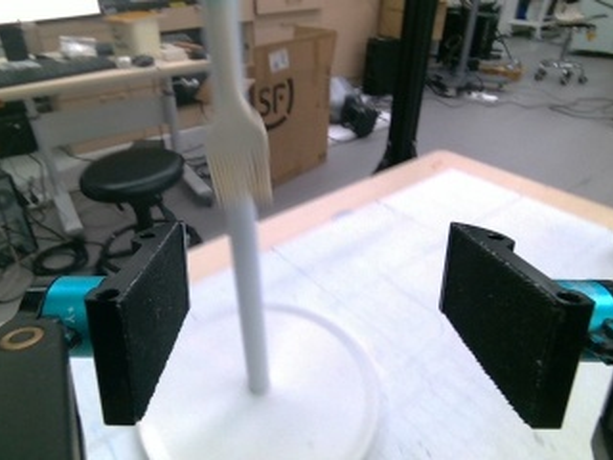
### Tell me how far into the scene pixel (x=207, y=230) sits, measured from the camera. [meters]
It's about 1.801 m away.

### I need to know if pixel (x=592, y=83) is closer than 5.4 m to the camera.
yes

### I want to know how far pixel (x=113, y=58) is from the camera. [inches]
It's about 62.5 in away.

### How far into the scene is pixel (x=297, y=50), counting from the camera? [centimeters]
188.0 cm or so.

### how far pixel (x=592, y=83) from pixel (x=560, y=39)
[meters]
Approximately 1.474 m.

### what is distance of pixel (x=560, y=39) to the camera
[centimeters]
I'd estimate 509.0 cm.

